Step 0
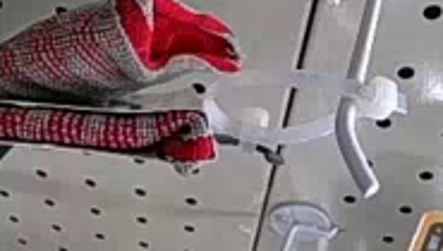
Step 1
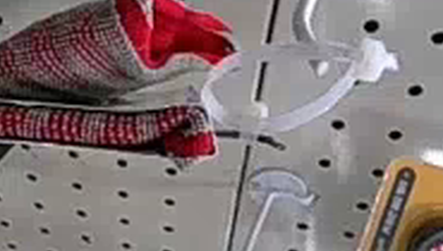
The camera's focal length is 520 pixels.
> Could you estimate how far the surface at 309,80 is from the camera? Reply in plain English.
Roughly 23.8 centimeters.
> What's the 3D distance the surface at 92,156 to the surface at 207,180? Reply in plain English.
Around 6.7 centimeters, point to point.
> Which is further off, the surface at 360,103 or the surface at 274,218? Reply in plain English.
The surface at 274,218 sits farther back.
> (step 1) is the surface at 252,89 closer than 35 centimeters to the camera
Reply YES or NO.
YES
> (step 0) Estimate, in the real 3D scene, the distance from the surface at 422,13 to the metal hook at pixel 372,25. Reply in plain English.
Approximately 6.5 centimeters.
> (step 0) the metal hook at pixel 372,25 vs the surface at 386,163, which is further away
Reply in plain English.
The surface at 386,163 lies farther out.
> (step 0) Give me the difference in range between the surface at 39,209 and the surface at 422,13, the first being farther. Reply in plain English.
by 14.5 centimeters
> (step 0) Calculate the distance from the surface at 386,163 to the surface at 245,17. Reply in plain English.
Around 10.0 centimeters.
